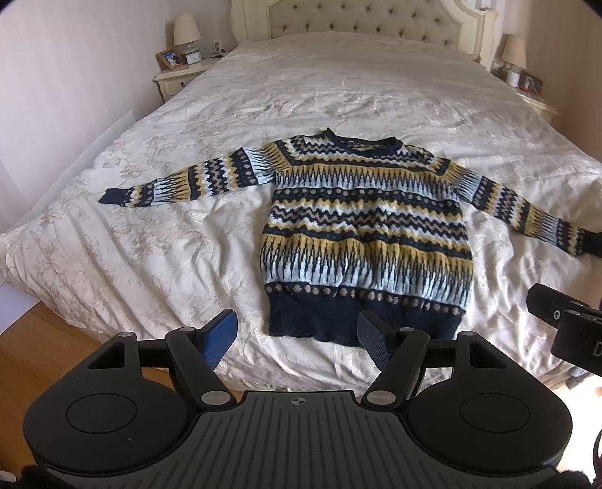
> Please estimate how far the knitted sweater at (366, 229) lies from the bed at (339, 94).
The distance is about 0.647 meters.
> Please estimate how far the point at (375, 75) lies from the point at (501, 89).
The distance is about 0.728 meters.
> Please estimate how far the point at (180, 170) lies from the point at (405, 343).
The distance is about 0.649 meters.
